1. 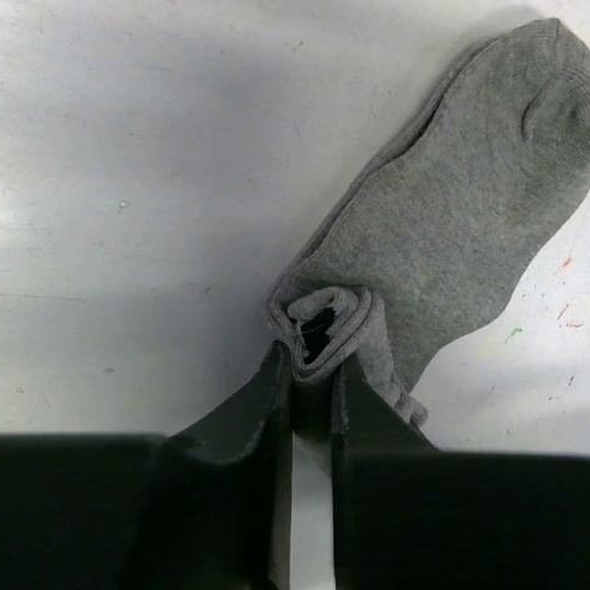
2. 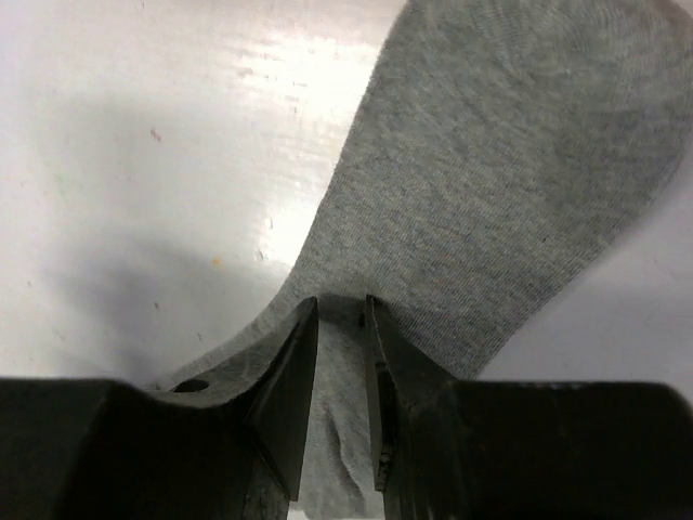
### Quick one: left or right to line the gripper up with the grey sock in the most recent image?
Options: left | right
right

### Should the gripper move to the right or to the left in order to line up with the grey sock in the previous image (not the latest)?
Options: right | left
right

